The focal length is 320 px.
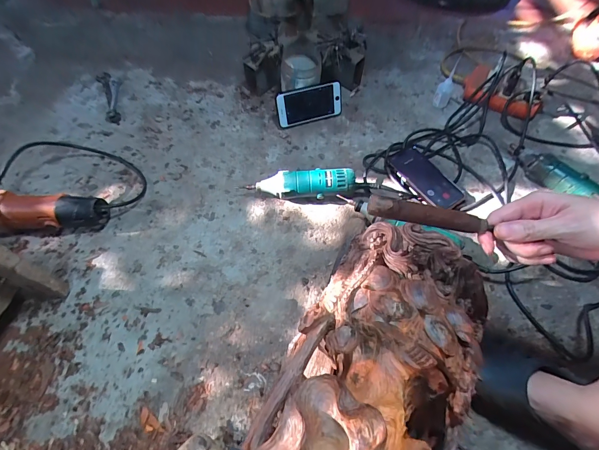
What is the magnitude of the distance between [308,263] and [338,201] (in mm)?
148

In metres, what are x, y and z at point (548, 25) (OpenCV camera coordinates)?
(0.745, -0.597, 0.954)

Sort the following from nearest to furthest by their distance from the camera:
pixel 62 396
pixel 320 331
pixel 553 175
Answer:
pixel 320 331 → pixel 62 396 → pixel 553 175

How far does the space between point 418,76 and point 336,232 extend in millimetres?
537

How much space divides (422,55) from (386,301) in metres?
0.830

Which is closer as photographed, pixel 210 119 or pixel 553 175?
pixel 553 175

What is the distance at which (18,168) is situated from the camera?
70.3 cm

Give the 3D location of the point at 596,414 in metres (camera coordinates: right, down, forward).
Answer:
(0.329, 0.210, 0.353)

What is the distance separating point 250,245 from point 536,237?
431 millimetres

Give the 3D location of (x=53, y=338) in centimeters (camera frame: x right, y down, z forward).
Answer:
(-39.5, 18.2, 51.2)

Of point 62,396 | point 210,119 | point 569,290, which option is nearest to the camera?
point 62,396

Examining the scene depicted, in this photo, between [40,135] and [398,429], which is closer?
[398,429]

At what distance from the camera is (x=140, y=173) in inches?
27.91

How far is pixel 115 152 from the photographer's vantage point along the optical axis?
0.735 meters

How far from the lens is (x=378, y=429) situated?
255 millimetres

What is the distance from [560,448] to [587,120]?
733 mm

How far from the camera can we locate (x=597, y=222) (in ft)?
0.949

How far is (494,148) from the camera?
0.725 m

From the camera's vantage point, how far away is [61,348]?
1.650 feet

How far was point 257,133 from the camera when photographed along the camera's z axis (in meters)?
0.759

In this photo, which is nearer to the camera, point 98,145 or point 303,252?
point 303,252

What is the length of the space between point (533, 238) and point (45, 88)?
114.2 cm

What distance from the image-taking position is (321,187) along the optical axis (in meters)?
0.616
